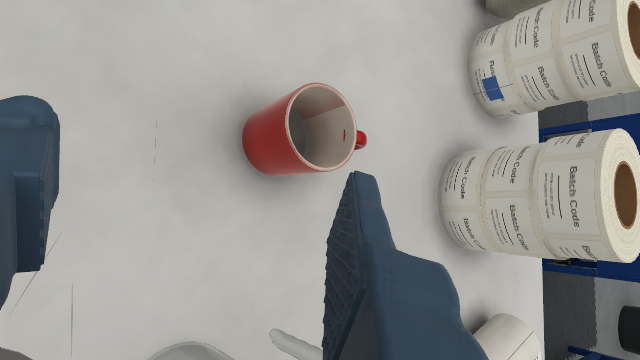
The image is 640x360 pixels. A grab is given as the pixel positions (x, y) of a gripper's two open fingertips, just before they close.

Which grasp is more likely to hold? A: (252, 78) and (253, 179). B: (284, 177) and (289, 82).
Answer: B

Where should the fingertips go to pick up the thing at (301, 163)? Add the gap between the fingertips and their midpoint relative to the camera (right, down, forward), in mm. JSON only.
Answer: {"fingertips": [[290, 86], [317, 178]], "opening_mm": 90, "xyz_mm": [-15, -45, 358]}

